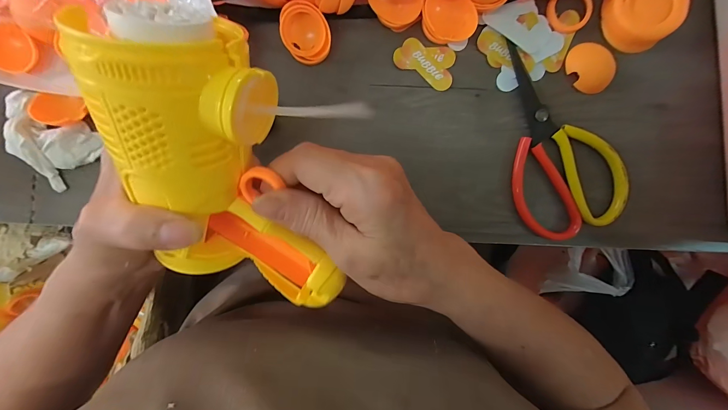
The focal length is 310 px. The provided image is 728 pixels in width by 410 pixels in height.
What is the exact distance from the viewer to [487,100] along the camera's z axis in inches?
10.33

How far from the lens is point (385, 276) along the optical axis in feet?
0.485

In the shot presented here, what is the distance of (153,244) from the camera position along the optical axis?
13.8 centimetres

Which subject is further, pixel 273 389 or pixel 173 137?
pixel 273 389

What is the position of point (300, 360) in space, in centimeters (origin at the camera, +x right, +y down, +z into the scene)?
(-3.4, 8.4, 16.6)

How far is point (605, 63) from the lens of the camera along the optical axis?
25.3cm

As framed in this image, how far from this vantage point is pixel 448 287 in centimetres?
15.9

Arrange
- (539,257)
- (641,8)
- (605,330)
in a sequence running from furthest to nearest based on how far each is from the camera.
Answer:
(605,330), (539,257), (641,8)

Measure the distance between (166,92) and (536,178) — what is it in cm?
27.1

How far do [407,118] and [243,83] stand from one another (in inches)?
6.67

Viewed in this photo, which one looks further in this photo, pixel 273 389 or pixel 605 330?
pixel 605 330

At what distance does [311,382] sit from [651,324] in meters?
0.568

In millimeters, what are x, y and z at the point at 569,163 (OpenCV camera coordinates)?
(175, -36, 261)

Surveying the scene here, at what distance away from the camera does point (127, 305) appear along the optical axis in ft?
0.702

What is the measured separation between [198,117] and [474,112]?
0.218 m

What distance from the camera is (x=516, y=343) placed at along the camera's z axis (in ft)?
0.618

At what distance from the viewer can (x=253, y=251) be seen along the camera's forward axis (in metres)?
0.186

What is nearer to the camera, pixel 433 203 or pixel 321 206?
pixel 321 206

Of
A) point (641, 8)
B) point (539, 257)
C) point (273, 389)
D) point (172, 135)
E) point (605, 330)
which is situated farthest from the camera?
point (605, 330)

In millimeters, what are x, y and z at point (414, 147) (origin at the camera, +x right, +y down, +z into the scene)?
(43, -50, 265)

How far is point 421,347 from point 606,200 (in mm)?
219

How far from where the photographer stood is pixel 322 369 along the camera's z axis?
0.162m

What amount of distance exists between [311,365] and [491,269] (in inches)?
4.87
